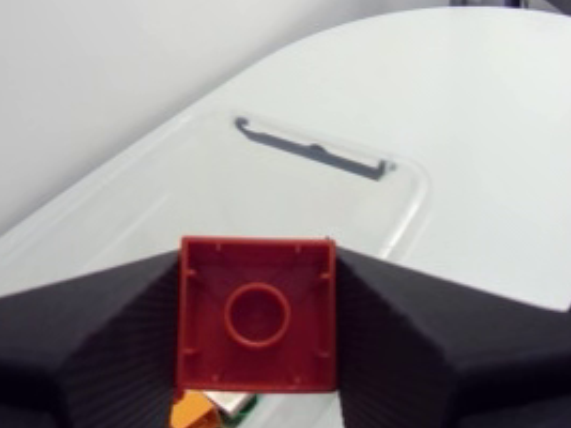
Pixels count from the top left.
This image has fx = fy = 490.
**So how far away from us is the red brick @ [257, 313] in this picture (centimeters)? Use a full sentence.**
The red brick @ [257, 313] lies at roughly 9.6 cm from the camera.

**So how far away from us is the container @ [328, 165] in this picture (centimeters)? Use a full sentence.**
The container @ [328, 165] lies at roughly 32.5 cm from the camera.

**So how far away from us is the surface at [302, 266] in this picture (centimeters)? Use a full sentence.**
The surface at [302, 266] lies at roughly 9.9 cm from the camera.

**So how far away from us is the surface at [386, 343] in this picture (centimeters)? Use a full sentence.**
The surface at [386, 343] lies at roughly 6.6 cm from the camera.

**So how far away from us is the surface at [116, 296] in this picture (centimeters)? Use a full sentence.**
The surface at [116, 296] lies at roughly 6.6 cm from the camera.

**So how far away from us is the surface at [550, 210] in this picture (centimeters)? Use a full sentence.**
The surface at [550, 210] lies at roughly 46.6 cm from the camera.

